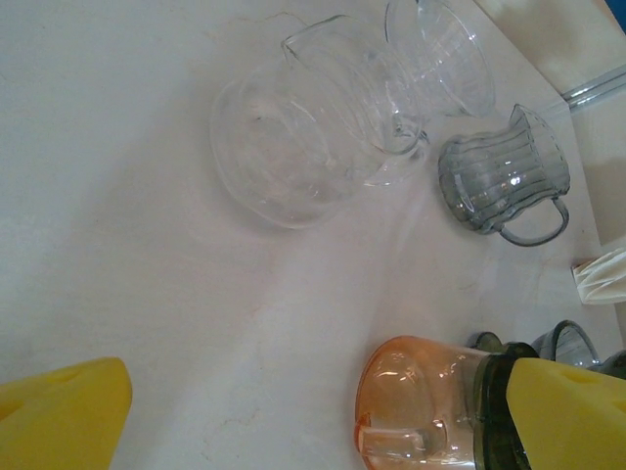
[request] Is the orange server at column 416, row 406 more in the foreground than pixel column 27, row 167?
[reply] no
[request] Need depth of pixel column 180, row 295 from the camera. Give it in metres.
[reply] The depth is 0.203 metres.
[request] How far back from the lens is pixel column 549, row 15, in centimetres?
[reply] Close to 64.7 centimetres.
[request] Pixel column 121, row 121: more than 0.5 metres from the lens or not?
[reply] no
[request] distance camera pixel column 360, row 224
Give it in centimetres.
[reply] The depth is 30.5 centimetres.
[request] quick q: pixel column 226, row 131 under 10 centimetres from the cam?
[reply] no
